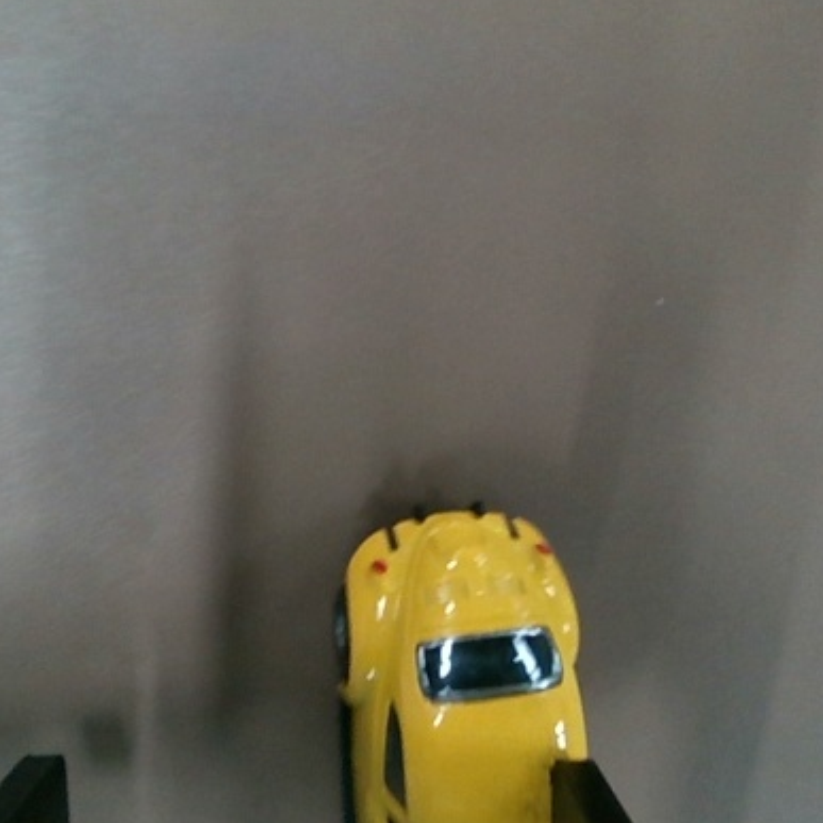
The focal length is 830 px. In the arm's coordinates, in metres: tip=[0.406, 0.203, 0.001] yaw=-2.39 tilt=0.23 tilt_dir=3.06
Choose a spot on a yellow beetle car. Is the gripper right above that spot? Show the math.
Yellow beetle car: pixel (454, 615)
Going straight down, the gripper lands at: (307, 741)
Gap right in the image ~ 0.025 m
Gap up in the image ~ 0.037 m
Image right, in the arm's axes = (cos(yaw), sin(yaw)) = (cos(-2.39), sin(-2.39)) = (-0.731, -0.683)
Image up, in the arm's axes = (-sin(yaw), cos(yaw)) = (0.683, -0.731)
Move = gap right * image right + gap up * image up = 0.025 * (-0.731, -0.683) + 0.037 * (0.683, -0.731) = (0.007, -0.044) m
New position = tip + move = (0.406, 0.203) + (0.007, -0.044) = (0.413, 0.159) m
Length of the move = sqrt(0.007**2 + (-0.044)**2) = 0.045 m
Lined up (within 0.02 m)? 0.045 >= 0.02, so no
